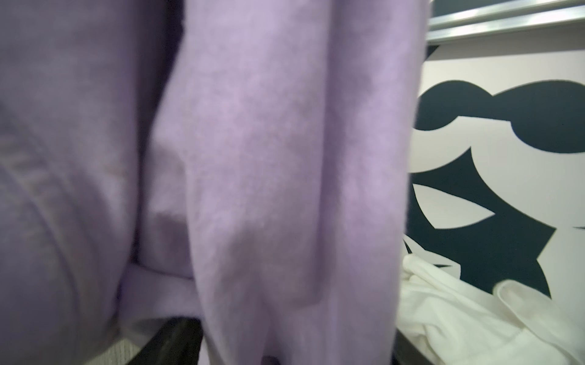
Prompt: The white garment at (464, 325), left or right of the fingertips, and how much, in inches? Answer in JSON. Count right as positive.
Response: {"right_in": 6.3}

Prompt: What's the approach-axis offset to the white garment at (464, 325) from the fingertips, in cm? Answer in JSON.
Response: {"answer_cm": 4.4}

